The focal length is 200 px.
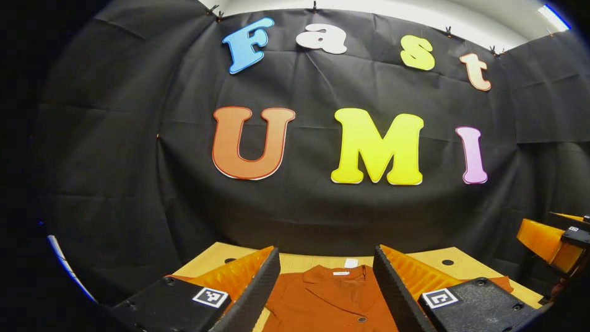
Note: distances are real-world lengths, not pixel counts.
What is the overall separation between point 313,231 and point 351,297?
302 mm

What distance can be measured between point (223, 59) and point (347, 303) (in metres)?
1.071

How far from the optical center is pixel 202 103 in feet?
2.279

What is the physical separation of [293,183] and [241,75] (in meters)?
0.523

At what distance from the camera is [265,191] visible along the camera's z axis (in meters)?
0.678

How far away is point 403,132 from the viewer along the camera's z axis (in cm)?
61.5

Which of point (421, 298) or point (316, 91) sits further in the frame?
point (316, 91)

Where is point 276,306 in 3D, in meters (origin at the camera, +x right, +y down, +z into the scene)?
(-0.068, 0.391, 0.377)

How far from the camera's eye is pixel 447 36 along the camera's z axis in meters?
0.593

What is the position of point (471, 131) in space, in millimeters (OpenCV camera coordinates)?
(730, -173, 577)

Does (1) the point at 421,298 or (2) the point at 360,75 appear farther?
(2) the point at 360,75

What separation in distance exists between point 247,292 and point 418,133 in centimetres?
74.2

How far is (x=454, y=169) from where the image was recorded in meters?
0.585

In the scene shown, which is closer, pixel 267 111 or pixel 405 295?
pixel 405 295

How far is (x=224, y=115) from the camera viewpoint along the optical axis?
69.4 cm

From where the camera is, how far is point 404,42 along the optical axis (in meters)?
0.627

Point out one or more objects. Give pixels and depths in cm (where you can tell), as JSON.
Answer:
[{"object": "wooden table", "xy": [460, 262], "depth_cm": 47.4}, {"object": "rust-orange shirt", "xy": [334, 324]}]

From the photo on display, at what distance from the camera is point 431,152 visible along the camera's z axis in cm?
60.6
